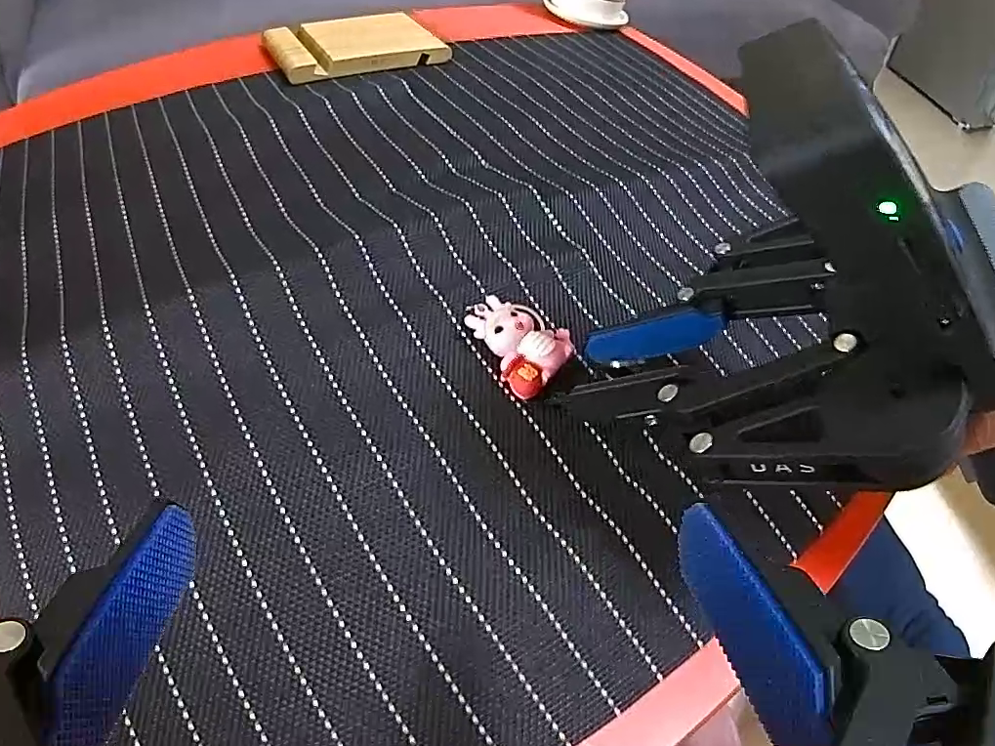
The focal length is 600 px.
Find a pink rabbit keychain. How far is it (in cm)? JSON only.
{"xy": [530, 353], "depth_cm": 24.1}
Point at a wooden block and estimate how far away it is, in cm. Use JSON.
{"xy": [390, 40], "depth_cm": 41.5}
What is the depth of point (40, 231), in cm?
27.2
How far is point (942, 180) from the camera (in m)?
1.610
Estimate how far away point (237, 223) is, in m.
0.290
